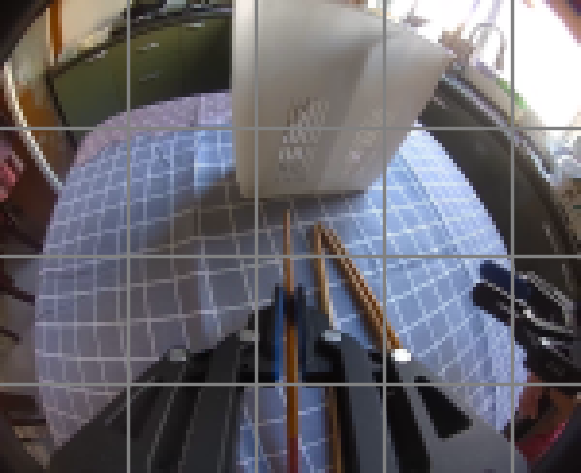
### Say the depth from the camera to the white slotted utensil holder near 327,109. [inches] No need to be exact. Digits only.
5

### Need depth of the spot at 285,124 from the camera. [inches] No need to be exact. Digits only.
5

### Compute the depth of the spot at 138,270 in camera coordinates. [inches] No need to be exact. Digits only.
6

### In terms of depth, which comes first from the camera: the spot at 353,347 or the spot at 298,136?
spot at 353,347

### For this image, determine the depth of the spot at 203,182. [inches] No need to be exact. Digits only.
7

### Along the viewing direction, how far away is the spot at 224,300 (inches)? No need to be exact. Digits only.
6

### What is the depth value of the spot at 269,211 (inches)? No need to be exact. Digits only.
7

